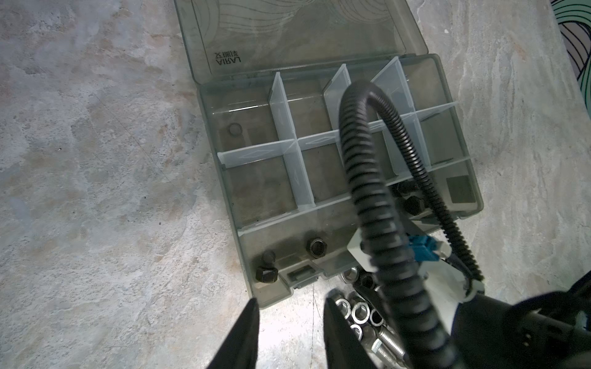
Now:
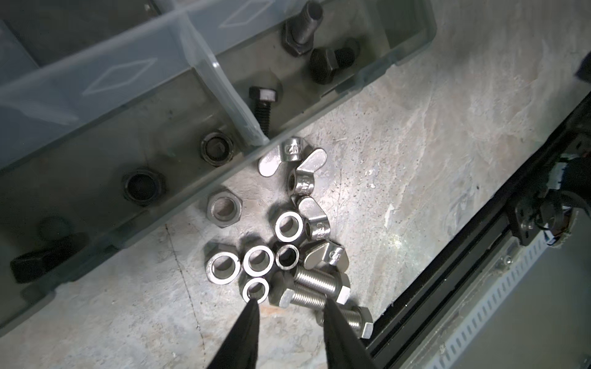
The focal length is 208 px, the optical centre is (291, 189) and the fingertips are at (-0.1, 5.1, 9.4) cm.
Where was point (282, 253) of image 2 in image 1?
[371, 313]
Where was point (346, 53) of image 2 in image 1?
[428, 202]
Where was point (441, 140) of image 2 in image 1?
[482, 265]
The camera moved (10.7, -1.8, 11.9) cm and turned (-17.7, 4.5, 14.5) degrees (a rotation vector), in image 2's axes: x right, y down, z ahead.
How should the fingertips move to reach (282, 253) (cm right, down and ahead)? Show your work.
Match in image 1: (371, 313)
Lens distortion: small
Without the rotation = (371, 313) rotated by (17.7, -4.5, -14.5) degrees = (363, 218)
Shift in x = 363 - 282 = 81 px
Pixels from centre = 363 - 291 = 72 px
Depth = (focal length * move right - pixels from centre * move ahead) / shift = (208 * 10.7 - 72 * 11.9) / 81 = (2225.6 - 856.8) / 81 = 1368.8 / 81 = 16.9 cm
Right of the camera: about -0.7 cm
Down from the camera: about 4.8 cm
Offset = (right, down, depth) - fingertips = (-0.7, 4.8, 16.9) - (-0.1, 5.1, 9.4) = (-0.6, -0.3, 7.5) cm
If I closed now, would that point be between the fingertips? no
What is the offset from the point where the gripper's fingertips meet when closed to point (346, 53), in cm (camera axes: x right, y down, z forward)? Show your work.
Match in image 1: (428, 202)
Lens distortion: small
Without the rotation = (428, 202) rotated by (17.7, -4.5, -14.5) degrees = (403, 105)
Shift in x = 403 - 346 = 57 px
Pixels from centre = 403 - 291 = 112 px
Depth = (focal length * move right - pixels from centre * move ahead) / shift = (208 * 10.7 - 112 * 11.9) / 57 = (2225.6 - 1332.8) / 57 = 892.8 / 57 = 15.7 cm
Right of the camera: about 4.2 cm
Down from the camera: about -9.6 cm
Offset = (right, down, depth) - fingertips = (4.2, -9.6, 15.7) - (-0.1, 5.1, 9.4) = (4.3, -14.7, 6.3) cm
If I closed now, would that point be between the fingertips? no
